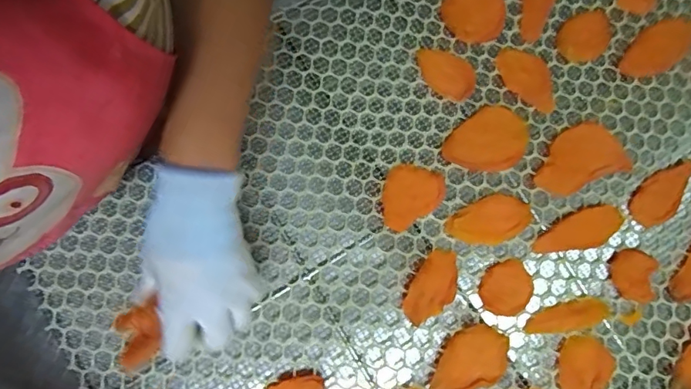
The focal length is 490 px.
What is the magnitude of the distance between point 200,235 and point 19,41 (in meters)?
0.180

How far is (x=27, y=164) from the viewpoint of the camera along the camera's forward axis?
25.6 cm

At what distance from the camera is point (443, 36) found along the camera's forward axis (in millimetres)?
538

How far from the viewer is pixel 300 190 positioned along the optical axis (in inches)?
19.85

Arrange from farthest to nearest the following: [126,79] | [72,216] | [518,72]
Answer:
[518,72]
[72,216]
[126,79]

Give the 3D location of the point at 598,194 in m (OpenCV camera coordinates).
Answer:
(0.268, 0.000, 0.516)

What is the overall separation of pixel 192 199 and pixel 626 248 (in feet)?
1.433

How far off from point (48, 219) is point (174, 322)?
0.372 ft

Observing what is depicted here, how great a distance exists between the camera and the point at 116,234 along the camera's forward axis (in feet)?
1.613

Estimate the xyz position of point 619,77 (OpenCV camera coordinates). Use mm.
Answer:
(300, -128, 534)

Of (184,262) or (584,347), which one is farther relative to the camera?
(584,347)

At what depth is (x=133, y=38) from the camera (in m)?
0.252

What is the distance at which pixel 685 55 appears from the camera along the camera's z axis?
530mm

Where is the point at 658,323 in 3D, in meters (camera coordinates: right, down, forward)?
(0.318, 0.130, 0.495)

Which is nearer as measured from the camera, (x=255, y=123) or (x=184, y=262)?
(x=184, y=262)

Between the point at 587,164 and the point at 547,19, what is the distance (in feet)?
0.564

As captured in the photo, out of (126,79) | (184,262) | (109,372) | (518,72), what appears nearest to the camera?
(126,79)

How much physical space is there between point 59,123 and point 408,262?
1.116ft

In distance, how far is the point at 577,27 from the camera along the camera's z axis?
53.7cm

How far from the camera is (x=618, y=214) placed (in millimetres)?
505

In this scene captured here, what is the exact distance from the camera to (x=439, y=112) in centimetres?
52.4

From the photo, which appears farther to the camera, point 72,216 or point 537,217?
point 537,217

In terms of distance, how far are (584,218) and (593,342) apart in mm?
124
